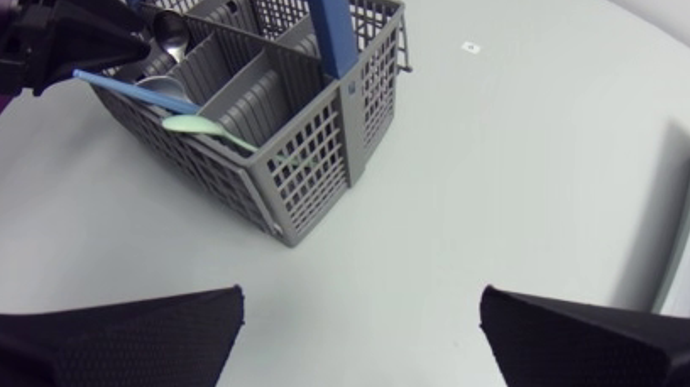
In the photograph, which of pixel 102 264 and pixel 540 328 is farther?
pixel 102 264

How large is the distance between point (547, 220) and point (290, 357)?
0.21m

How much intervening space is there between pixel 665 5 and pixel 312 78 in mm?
562

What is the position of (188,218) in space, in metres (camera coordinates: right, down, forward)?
(-0.128, 0.020, 0.296)

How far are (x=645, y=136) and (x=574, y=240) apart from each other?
164 mm

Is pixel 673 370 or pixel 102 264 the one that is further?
pixel 102 264

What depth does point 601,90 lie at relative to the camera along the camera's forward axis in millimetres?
332

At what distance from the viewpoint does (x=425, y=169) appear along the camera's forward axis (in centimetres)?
30.0

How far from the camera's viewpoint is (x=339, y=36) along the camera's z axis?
172 millimetres

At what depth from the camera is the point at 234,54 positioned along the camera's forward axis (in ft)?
0.81

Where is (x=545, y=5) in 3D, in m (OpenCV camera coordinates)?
(0.257, -0.247, 0.409)

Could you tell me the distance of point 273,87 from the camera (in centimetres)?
23.8

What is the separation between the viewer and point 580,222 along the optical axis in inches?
10.42

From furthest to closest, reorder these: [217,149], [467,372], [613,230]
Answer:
[613,230] > [467,372] > [217,149]

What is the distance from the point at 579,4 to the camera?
41.3cm

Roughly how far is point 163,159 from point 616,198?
0.41 meters

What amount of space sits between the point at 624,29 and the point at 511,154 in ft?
1.04

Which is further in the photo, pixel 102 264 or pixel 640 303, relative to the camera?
pixel 102 264

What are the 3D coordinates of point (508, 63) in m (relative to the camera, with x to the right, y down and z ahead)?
(0.166, -0.135, 0.355)

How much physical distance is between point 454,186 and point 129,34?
0.870 ft

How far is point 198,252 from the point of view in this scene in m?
0.28

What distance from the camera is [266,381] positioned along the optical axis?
0.759 ft

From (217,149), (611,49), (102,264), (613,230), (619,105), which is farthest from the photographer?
(611,49)
